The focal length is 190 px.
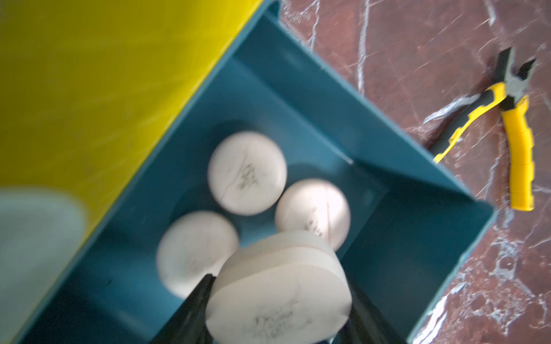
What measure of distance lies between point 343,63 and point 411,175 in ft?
0.55

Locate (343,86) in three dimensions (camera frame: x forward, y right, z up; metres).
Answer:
(0.082, 0.029, 0.034)

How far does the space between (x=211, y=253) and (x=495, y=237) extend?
1.072 feet

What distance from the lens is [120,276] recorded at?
128 mm

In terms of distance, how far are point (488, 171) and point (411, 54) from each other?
162mm

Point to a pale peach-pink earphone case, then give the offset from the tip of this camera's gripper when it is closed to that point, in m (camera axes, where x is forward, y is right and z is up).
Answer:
(277,300), offset (-0.024, 0.001, 0.005)

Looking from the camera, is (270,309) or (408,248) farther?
(408,248)

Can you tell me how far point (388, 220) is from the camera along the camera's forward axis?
5.18 inches

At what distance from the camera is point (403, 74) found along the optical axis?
22.9 cm

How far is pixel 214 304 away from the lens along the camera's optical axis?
6.9 cm

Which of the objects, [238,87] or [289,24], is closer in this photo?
[238,87]

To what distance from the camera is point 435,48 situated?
9.15 inches

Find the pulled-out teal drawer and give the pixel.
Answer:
[298, 98]

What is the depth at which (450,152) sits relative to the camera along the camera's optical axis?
23.1 centimetres

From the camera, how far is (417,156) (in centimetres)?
8.9

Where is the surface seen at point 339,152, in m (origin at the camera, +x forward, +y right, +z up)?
(0.146, 0.049, 0.014)

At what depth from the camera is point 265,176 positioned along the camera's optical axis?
118 millimetres

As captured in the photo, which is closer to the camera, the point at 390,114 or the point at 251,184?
the point at 251,184

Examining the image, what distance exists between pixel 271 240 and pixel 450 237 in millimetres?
81
